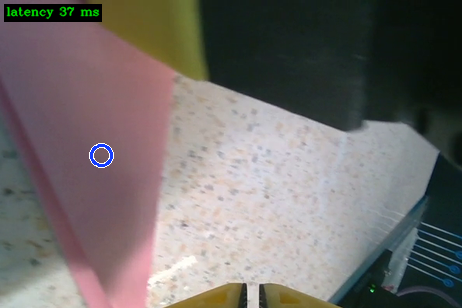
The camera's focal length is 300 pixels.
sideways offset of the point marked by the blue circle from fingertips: Left 0.045 meters
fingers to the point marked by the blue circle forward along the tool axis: 0.016 meters
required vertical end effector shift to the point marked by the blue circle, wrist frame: Up 0.040 meters
